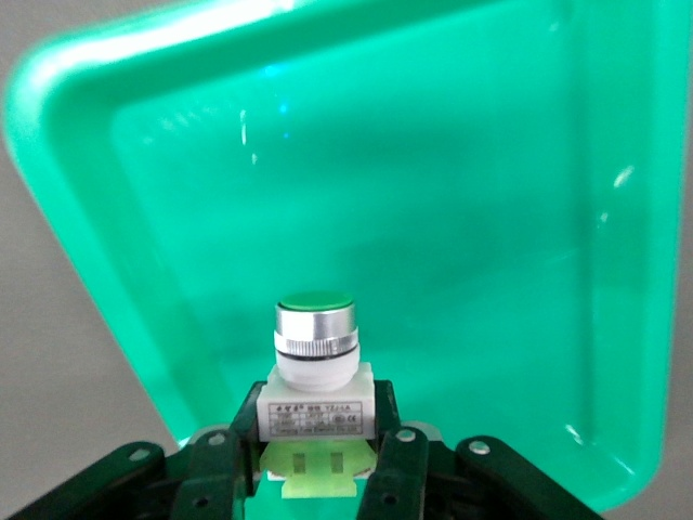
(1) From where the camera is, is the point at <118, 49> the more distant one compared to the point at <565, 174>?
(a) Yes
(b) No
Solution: (b) No
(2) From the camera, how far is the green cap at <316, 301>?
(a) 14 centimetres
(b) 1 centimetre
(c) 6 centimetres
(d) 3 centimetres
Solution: (a) 14 centimetres
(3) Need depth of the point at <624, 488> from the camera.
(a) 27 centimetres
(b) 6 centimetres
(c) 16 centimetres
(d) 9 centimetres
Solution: (a) 27 centimetres
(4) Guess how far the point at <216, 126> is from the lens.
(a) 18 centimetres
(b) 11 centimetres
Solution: (a) 18 centimetres
